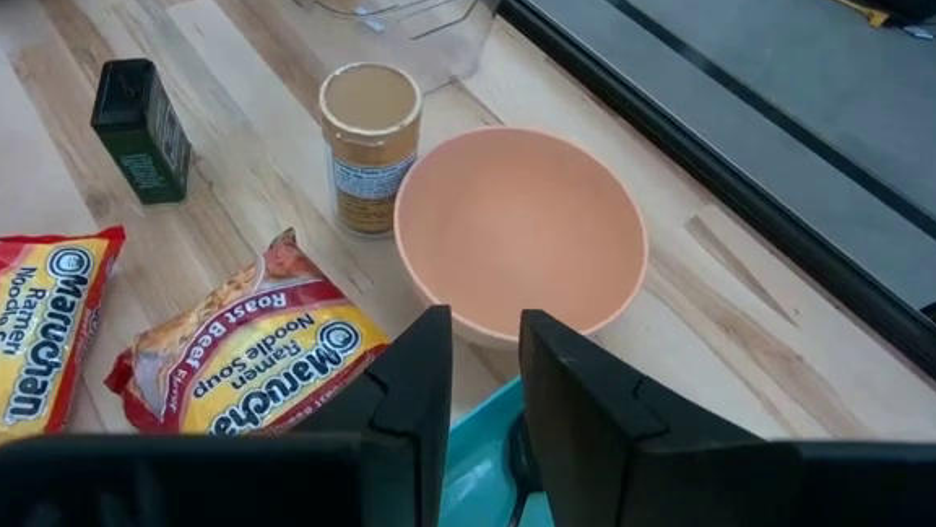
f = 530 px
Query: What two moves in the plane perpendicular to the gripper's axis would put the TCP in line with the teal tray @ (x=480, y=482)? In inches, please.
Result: right 0.5 inches, then down 6.9 inches
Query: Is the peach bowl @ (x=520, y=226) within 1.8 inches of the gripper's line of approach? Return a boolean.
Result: false
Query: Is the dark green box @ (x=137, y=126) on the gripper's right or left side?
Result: left
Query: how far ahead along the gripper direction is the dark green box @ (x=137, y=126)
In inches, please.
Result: ~8.7 inches
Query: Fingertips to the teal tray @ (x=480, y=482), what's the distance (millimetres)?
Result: ~219 millimetres
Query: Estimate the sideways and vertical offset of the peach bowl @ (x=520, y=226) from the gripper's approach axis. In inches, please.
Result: right 1.8 inches, then down 2.6 inches
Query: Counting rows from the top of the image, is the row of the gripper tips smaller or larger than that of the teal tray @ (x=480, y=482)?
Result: smaller
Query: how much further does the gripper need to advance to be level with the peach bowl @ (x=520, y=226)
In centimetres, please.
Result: ~25.6 centimetres
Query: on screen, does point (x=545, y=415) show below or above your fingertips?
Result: below
